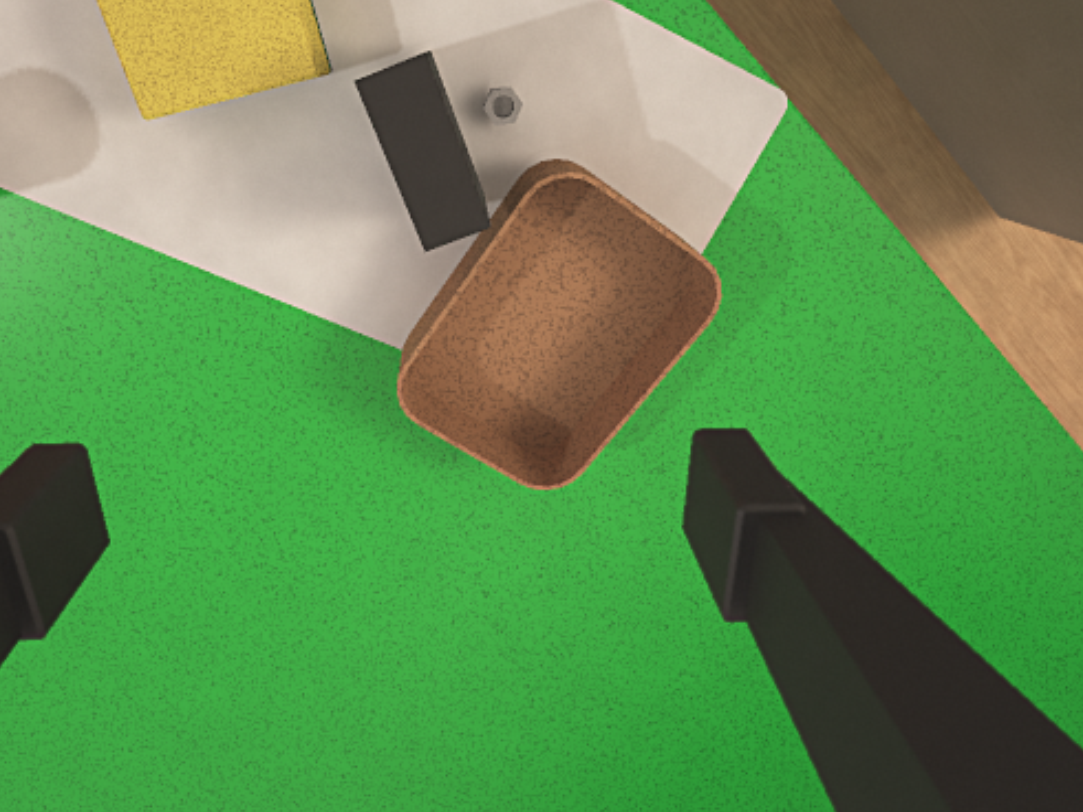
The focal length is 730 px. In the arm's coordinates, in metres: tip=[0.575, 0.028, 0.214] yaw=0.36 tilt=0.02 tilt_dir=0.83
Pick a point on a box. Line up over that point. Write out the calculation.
Box: at (424, 151)
Where the gripper would land: (435, 166)
Offset right in the picture ≈ -0.004 m
Offset up in the picture ≈ 0.007 m
Picture right, in the arm's axes = (cos(yaw), sin(yaw)) = (cos(0.36), sin(0.36)) = (0.936, 0.352)
Picture up, in the arm's axes = (-sin(yaw), cos(yaw)) = (-0.352, 0.936)
Move = offset right × picture right + offset up × picture up = -0.004 × (0.936, 0.352) + 0.007 × (-0.352, 0.936) = (-0.006, 0.005) m
Goal = tip + move = (0.575, 0.028) + (-0.006, 0.005) = (0.569, 0.033) m
Distance to move = √((-0.006)² + 0.005²) = 0.008 m
Lined up before moving (within 0.02 m)? 0.008 < 0.02, so yes
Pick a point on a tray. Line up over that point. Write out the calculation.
Tray: at (554, 327)
Where the gripper would land: (435, 166)
Offset right in the picture ≈ 0.071 m
Offset up in the picture ≈ -0.116 m
Picture right, in the arm's axes = (cos(yaw), sin(yaw)) = (cos(0.36), sin(0.36)) = (0.936, 0.352)
Picture up, in the arm's axes = (-sin(yaw), cos(yaw)) = (-0.352, 0.936)
Move = offset right × picture right + offset up × picture up = 0.071 × (0.936, 0.352) + (-0.116) × (-0.352, 0.936) = (0.107, -0.084) m
Goal = tip + move = (0.575, 0.028) + (0.107, -0.084) = (0.682, -0.056) m
Distance to move = √(0.107² + (-0.084)²) = 0.136 m
Lined up before moving (within 0.02 m)? 0.136 ≥ 0.02, so no
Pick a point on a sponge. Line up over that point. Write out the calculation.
Sponge: at (215, 31)
Where the gripper would land: (435, 166)
Offset right in the picture ≈ -0.107 m
Offset up in the picture ≈ 0.061 m
Picture right, in the arm's axes = (cos(yaw), sin(yaw)) = (cos(0.36), sin(0.36)) = (0.936, 0.352)
Picture up, in the arm's axes = (-sin(yaw), cos(yaw)) = (-0.352, 0.936)
Move = offset right × picture right + offset up × picture up = -0.107 × (0.936, 0.352) + 0.061 × (-0.352, 0.936) = (-0.122, 0.019) m
Goal = tip + move = (0.575, 0.028) + (-0.122, 0.019) = (0.453, 0.047) m
Distance to move = √((-0.122)² + 0.019²) = 0.123 m
Lined up before moving (within 0.02 m)? 0.123 ≥ 0.02, so no
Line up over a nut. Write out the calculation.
Nut: at (515, 107)
Where the gripper would land: (435, 166)
Offset right in the picture ≈ 0.044 m
Offset up in the picture ≈ 0.020 m
Picture right, in the arm's axes = (cos(yaw), sin(yaw)) = (cos(0.36), sin(0.36)) = (0.936, 0.352)
Picture up, in the arm's axes = (-sin(yaw), cos(yaw)) = (-0.352, 0.936)
Move = offset right × picture right + offset up × picture up = 0.044 × (0.936, 0.352) + 0.020 × (-0.352, 0.936) = (0.034, 0.034) m
Goal = tip + move = (0.575, 0.028) + (0.034, 0.034) = (0.609, 0.062) m
Distance to move = √(0.034² + 0.034²) = 0.048 m
Lined up before moving (within 0.02 m)? 0.048 ≥ 0.02, so no
